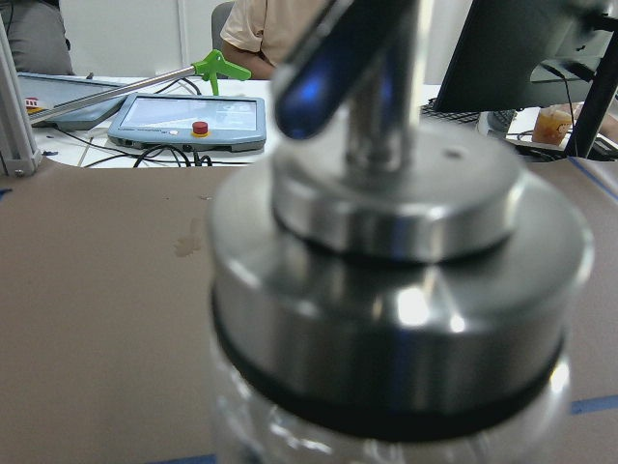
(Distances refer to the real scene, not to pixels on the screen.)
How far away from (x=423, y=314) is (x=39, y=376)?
29.1 centimetres

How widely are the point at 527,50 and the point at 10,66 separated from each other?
0.739m

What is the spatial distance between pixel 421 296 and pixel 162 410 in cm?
21.6

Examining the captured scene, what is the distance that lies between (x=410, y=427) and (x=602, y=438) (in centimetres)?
21.9

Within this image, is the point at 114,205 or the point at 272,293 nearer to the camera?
the point at 272,293

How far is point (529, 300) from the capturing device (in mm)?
245

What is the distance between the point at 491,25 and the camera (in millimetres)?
679

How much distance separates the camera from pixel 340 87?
14.2cm

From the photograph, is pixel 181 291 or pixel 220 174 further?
pixel 220 174

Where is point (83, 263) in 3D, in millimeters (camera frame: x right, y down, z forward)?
(-217, 31, 428)

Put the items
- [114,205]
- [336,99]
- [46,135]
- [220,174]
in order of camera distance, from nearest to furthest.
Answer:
[336,99], [114,205], [220,174], [46,135]

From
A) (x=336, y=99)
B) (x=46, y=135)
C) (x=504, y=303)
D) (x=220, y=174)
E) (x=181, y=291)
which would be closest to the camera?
(x=336, y=99)

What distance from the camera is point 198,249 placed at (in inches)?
18.08

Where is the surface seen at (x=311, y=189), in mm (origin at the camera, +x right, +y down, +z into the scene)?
(1, -19, 204)

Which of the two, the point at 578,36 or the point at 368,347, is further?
the point at 578,36

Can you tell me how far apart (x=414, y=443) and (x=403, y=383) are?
3.0 centimetres

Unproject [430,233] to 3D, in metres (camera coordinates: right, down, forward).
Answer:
(0.053, 0.001, 0.199)

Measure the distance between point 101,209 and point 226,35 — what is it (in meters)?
1.036

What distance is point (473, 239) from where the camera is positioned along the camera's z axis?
0.215m

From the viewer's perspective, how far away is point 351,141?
0.207 metres

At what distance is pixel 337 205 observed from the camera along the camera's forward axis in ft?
0.645

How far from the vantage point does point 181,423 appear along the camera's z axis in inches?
12.03

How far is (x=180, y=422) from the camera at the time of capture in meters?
0.306
